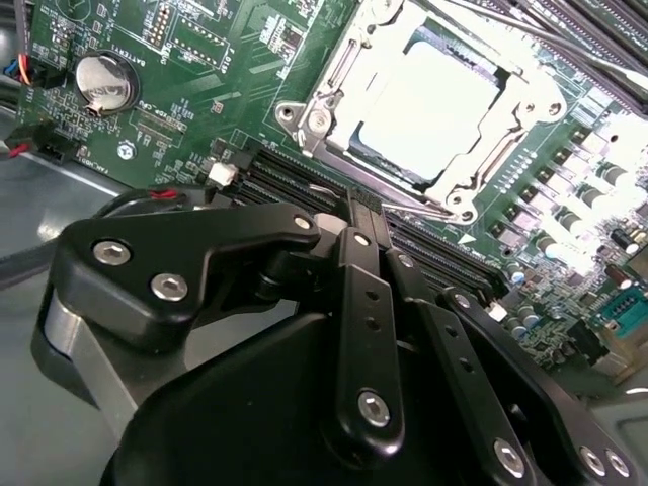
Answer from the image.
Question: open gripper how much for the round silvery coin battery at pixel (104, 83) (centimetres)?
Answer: 2.3 centimetres, roughly.

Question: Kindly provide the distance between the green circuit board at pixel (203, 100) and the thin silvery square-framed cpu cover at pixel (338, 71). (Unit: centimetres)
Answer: They're about 5.5 centimetres apart.

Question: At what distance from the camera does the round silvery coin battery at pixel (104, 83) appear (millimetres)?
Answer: Looks like 150 millimetres.

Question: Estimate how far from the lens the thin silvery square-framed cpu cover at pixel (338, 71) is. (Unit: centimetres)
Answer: Roughly 14.8 centimetres from the viewpoint.

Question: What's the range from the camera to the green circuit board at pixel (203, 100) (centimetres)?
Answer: 16.0 centimetres or so.

